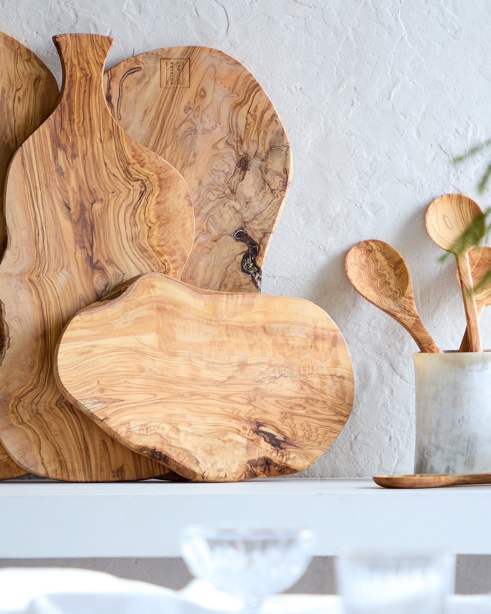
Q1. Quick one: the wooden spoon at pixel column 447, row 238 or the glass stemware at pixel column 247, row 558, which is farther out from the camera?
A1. Comparing the wooden spoon at pixel column 447, row 238 and the glass stemware at pixel column 247, row 558, the more distant object is the wooden spoon.

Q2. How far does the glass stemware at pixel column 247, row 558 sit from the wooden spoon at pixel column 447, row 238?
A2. distance from the wooden spoon at pixel column 447, row 238 to the glass stemware at pixel column 247, row 558 is roughly 41.1 cm

